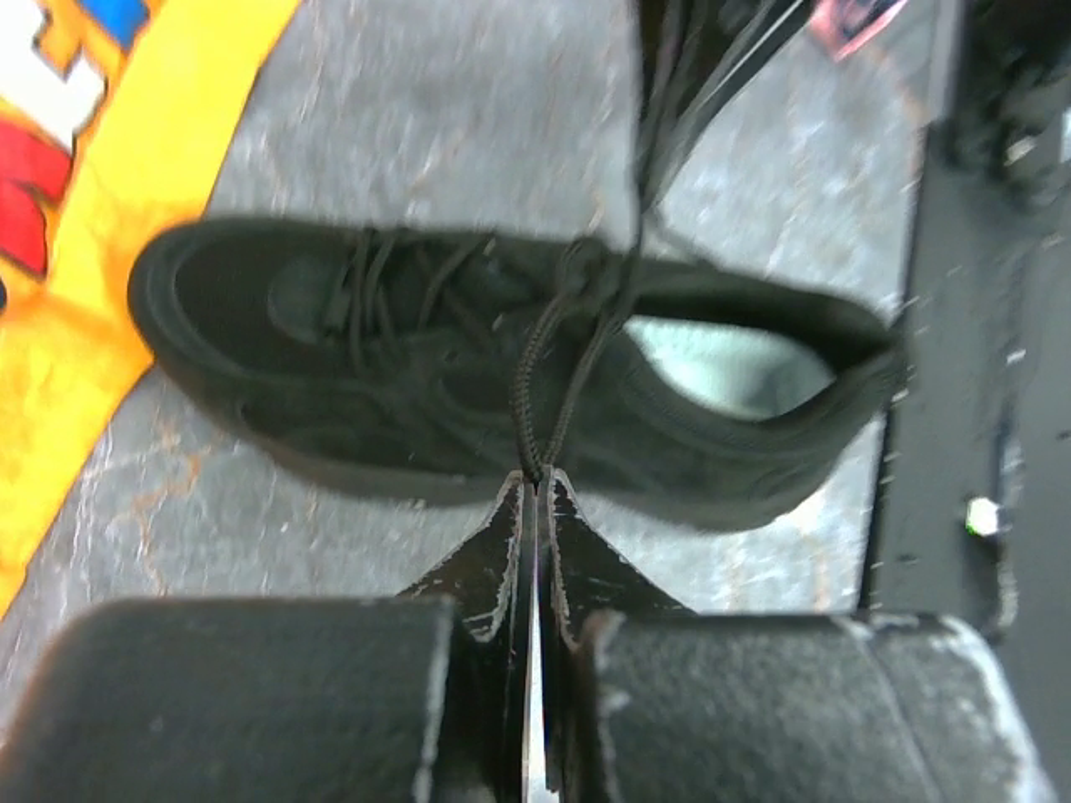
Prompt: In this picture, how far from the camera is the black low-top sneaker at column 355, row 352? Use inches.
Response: Depth: 8.3 in.

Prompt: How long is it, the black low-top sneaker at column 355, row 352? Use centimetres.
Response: Probably 24.6 cm.

